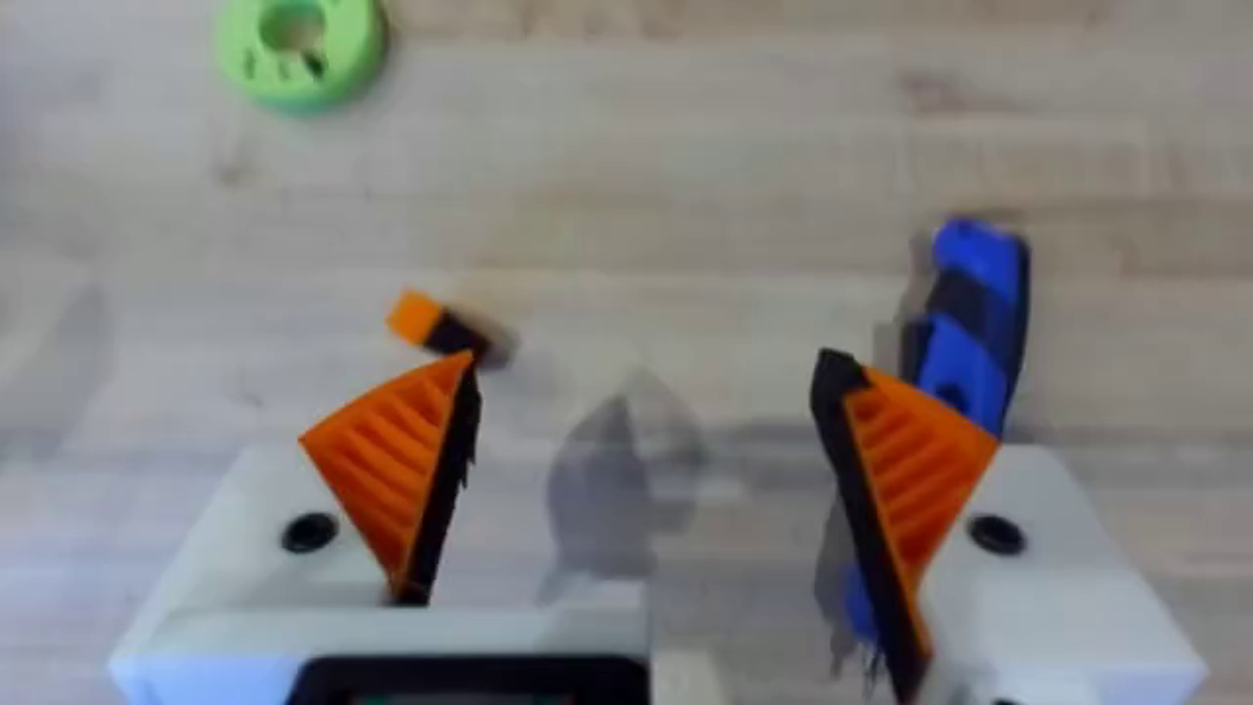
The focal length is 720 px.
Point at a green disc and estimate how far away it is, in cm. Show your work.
Pixel: (298, 46)
Opposite edges: (218, 55), (380, 55)
Size in pixels = 380 - 218 = 162 px
Physical size ≈ 8.6 cm
Distance from the camera = focal length × physical size / size in pixels = 720 × 8.6 / 162 = 38.2 cm
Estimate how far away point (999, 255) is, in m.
0.33
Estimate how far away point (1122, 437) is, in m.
0.35
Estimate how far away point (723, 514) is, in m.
0.35
